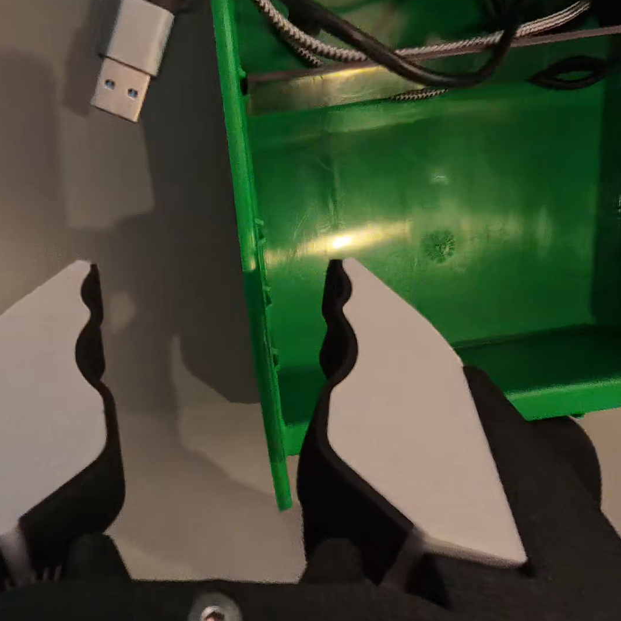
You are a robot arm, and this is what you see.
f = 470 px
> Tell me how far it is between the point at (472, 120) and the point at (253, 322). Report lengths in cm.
16.5 cm
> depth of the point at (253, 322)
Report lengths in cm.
14.8 cm
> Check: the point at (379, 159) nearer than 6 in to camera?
nope
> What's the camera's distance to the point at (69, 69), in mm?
194 mm
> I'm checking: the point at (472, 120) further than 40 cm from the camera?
nope
